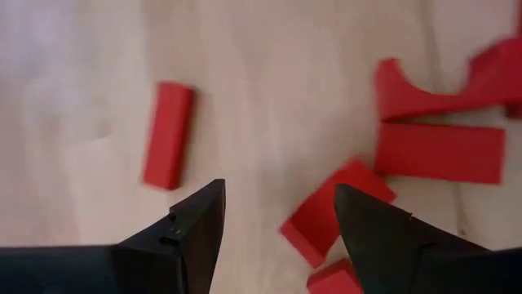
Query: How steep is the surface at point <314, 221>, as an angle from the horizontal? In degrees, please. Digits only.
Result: 26
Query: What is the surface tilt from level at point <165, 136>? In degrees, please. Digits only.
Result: 1
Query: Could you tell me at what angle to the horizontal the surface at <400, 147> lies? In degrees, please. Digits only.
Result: 3
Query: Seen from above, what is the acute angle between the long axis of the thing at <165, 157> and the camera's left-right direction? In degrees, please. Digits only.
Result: 78
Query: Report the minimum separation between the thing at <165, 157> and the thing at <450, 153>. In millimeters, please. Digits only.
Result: 124
